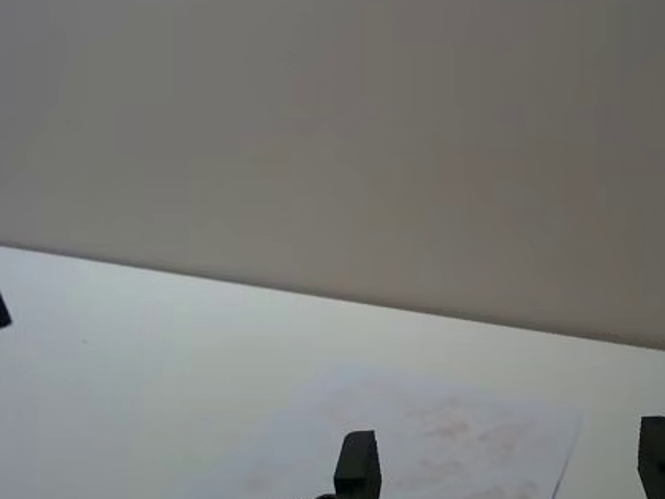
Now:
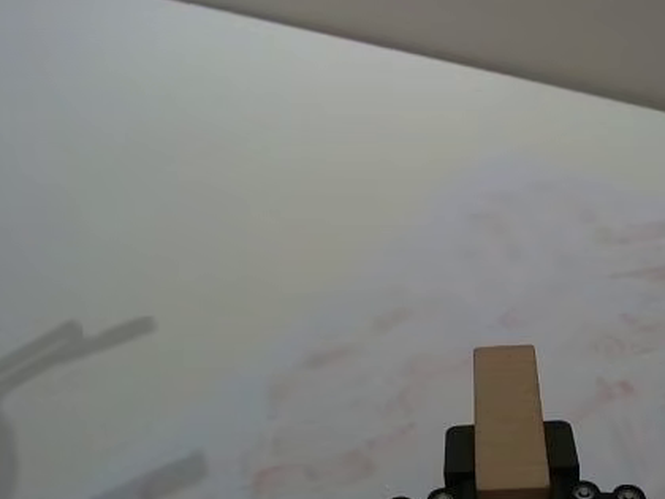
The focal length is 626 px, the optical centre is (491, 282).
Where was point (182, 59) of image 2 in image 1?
[78, 305]
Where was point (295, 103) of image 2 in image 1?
[177, 335]
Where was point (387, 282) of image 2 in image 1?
[254, 459]
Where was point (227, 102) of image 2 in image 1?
[120, 337]
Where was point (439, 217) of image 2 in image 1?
[292, 410]
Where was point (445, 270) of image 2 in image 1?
[297, 445]
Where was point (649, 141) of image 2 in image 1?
[445, 342]
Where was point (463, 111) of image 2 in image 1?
[310, 331]
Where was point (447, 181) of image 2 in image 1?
[298, 383]
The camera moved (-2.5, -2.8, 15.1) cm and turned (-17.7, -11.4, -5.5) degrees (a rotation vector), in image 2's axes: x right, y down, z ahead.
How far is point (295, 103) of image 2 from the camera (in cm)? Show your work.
Same point in image 1: (177, 335)
Lens distortion: small
Without the rotation = (177, 335) rotated by (17.7, 11.4, 5.5) degrees = (320, 119)
Disparity in x = 320 − 295 = 25 px
Pixels from centre = 320 − 491 = -171 px
Depth = (focal length × move right − pixels from centre × move ahead) ÷ disparity = (626 × (-2.5) − (-171) × 15.1) ÷ 25 = (-1565 − (-2582.1)) ÷ 25 = 1017.1 ÷ 25 = 40.7 cm
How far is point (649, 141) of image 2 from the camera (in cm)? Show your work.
Same point in image 1: (445, 342)
Lens distortion: small
Without the rotation = (445, 342) rotated by (17.7, 11.4, 5.5) degrees = (575, 147)
Disparity in x = 575 − 649 = -74 px
Pixels from centre = 575 − 491 = 84 px
Depth = (focal length × move right − pixels from centre × move ahead) ÷ disparity = (626 × (-2.5) − 84 × 15.1) ÷ (-74) = (-1565 − 1268.4) ÷ (-74) = -2833.4 ÷ (-74) = 38.3 cm
